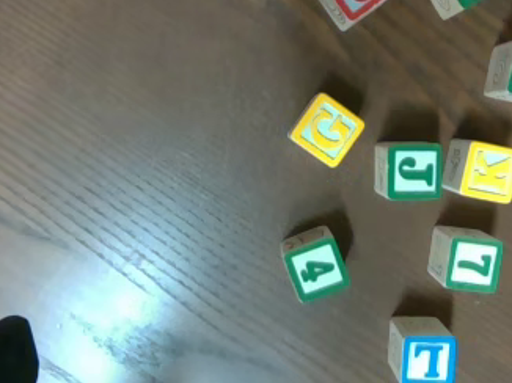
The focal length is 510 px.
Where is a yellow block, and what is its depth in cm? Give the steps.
Pixel: (490, 167)
Edge pixels: (484, 200), (497, 146)
Apparent size = √((497 - 484)² + (200 - 146)²) = 56 px
True size ≈ 3.0 cm
Depth = focal length · true size / apparent size = 510 · 3.0 / 56 = 27.3 cm
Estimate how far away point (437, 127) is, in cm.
30.3
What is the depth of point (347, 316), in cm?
31.1
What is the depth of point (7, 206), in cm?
29.6
